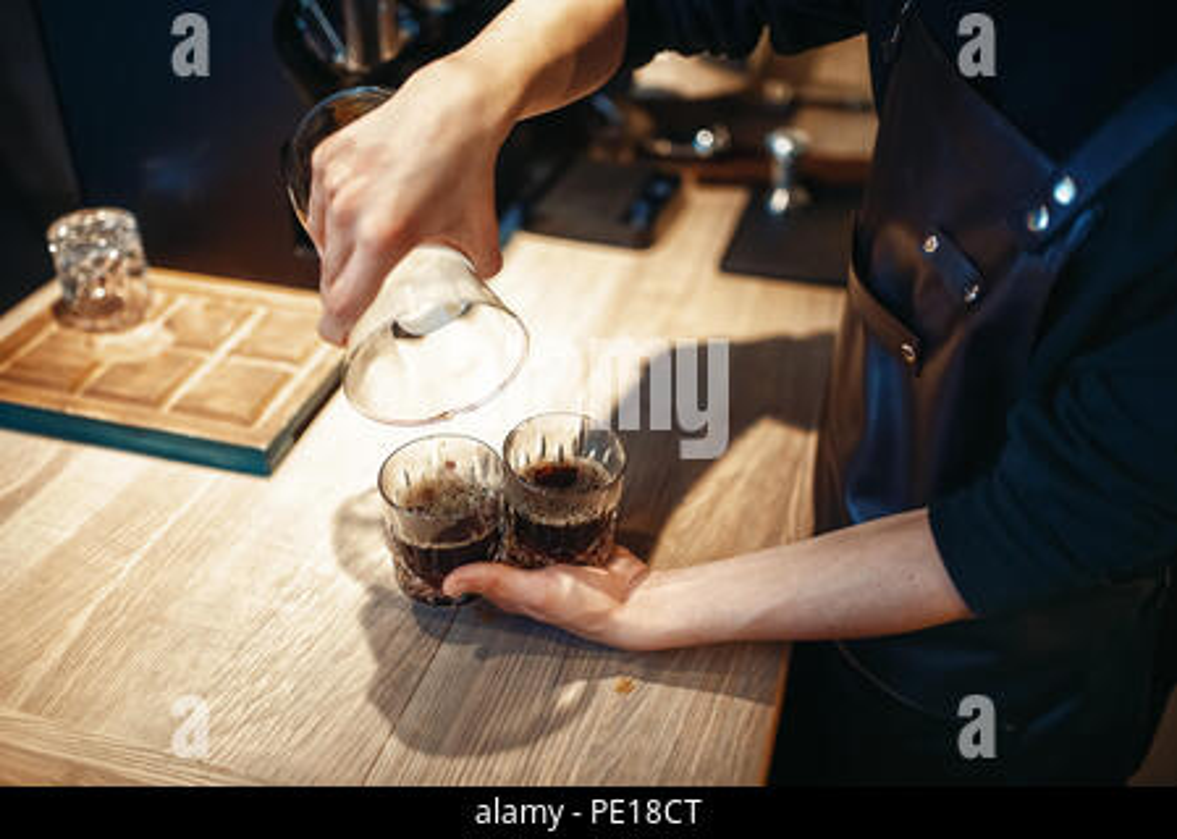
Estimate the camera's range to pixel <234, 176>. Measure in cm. 100.5 cm
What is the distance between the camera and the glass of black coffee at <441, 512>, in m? 0.774 m
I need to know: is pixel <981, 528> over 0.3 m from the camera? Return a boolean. True
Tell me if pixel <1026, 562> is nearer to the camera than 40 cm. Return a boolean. False
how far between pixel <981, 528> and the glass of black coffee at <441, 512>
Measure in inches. 11.5 in
